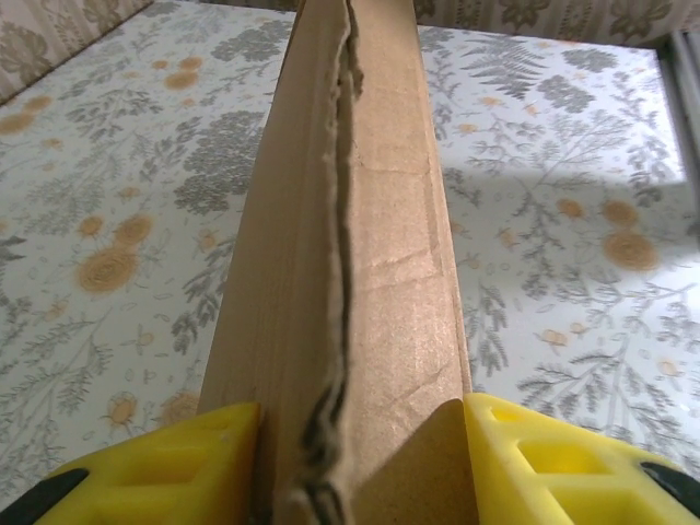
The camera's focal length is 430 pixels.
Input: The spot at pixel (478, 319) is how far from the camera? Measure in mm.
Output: Roughly 289 millimeters from the viewpoint.
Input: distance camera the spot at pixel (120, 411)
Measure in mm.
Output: 257 millimeters or so.
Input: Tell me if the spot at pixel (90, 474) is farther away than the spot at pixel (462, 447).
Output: Nope
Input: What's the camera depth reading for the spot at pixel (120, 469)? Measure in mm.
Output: It's about 67 millimeters away.
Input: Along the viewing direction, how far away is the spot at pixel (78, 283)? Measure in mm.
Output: The camera is 318 millimeters from the spot at pixel (78, 283).
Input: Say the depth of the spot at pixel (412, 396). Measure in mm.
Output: Roughly 87 millimeters from the viewpoint.
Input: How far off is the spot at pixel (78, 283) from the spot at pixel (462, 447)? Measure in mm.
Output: I get 327 millimeters.
